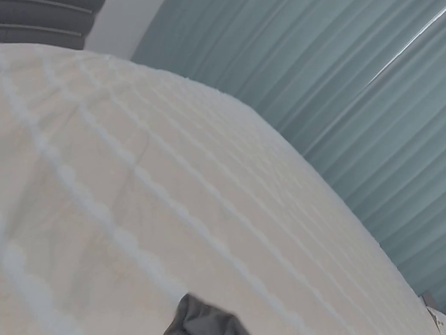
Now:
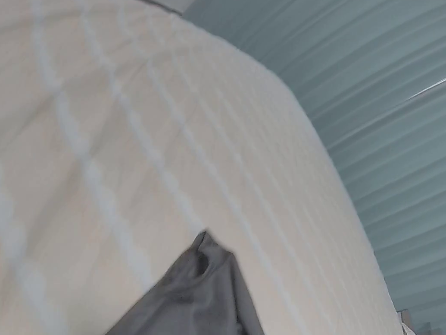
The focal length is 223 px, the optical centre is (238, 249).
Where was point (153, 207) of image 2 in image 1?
[106, 285]
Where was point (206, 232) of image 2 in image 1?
[190, 295]
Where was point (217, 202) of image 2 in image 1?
[196, 250]
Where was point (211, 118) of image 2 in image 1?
[169, 151]
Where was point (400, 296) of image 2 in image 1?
[418, 279]
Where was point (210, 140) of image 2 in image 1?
[172, 175]
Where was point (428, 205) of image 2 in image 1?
[419, 180]
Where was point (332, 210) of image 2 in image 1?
[329, 216]
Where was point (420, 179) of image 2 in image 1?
[403, 157]
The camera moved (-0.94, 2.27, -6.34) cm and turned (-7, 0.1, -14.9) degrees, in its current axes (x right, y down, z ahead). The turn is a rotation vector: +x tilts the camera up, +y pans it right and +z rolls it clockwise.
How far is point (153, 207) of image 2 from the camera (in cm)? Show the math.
Match in image 1: (106, 285)
Lens distortion: too large to triangulate
Estimated depth ≈ 19.6 cm
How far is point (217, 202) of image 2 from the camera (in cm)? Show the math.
Match in image 1: (196, 250)
Lens distortion: small
Without the rotation = (196, 250) rotated by (7, -0.1, 14.9) degrees = (200, 212)
Disparity in x = 200 - 217 = -17 px
Pixels from centre = 200 - 238 = -38 px
Depth = (focal length × move right - pixels from centre × move ahead) / disparity = (223 × (-0.94) - (-38) × (-6.34)) / (-17) = (-209.62 - 240.92) / (-17) = -450.54 / (-17) = 26.5 cm
